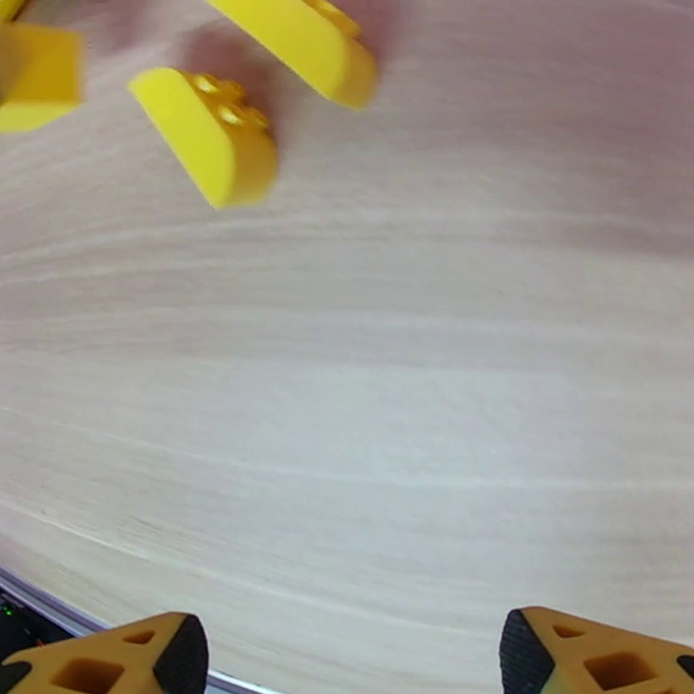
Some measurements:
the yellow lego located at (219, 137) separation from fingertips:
6 in
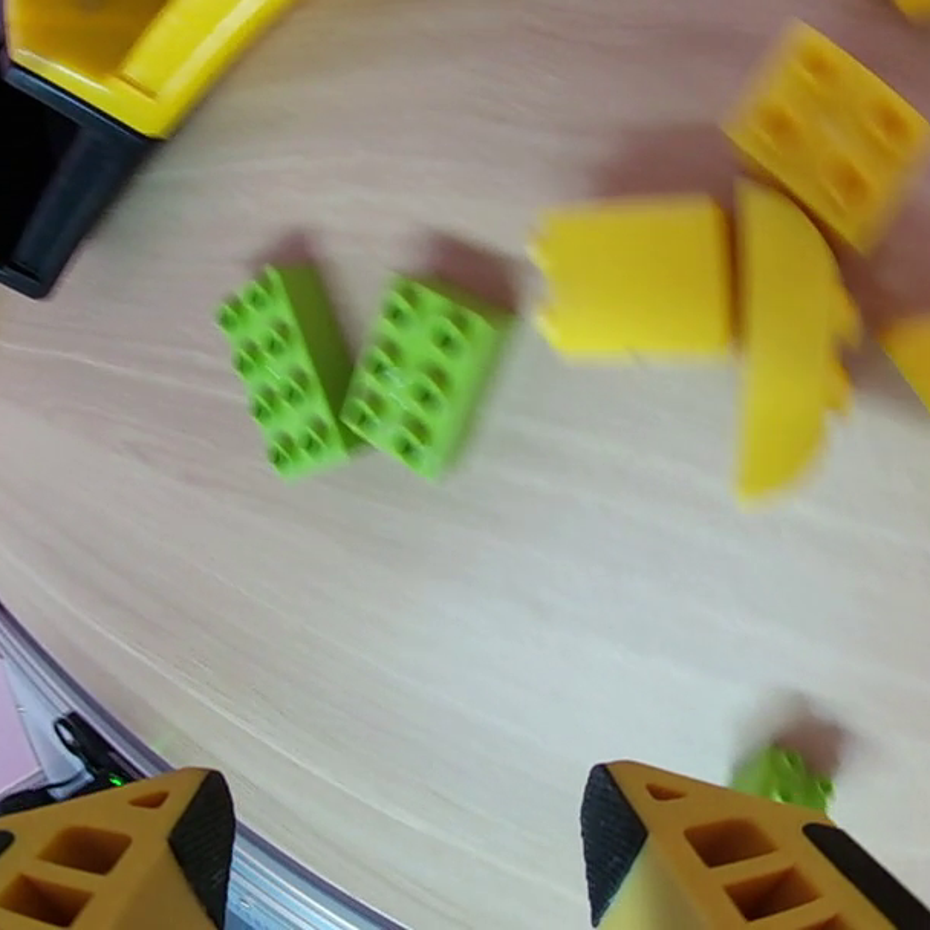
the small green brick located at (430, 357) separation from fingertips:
4 in
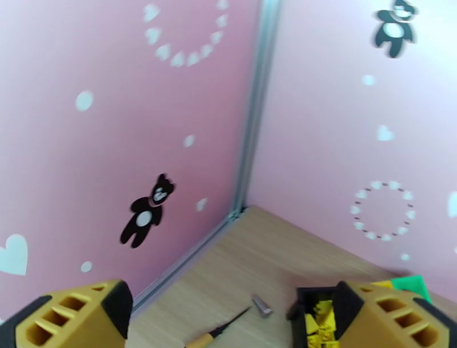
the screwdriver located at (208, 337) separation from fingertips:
14 in
